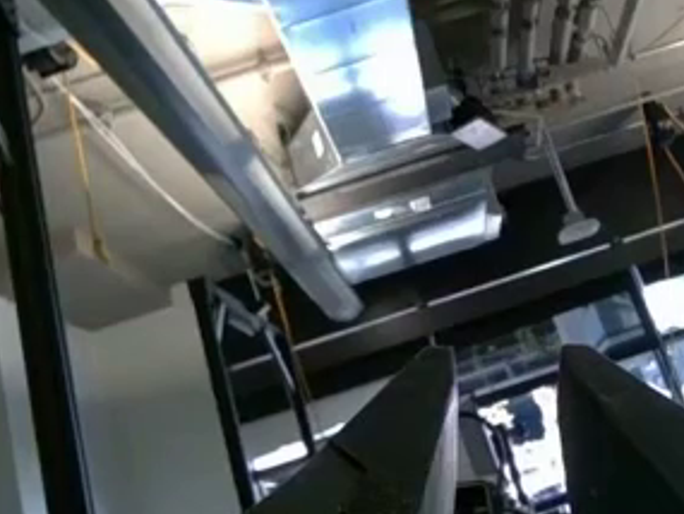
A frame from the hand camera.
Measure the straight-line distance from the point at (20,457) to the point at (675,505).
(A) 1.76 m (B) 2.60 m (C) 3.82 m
C
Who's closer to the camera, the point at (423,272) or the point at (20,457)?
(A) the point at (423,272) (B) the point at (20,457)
B
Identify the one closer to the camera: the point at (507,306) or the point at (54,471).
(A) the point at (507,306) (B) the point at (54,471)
B
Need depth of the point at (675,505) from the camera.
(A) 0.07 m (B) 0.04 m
A
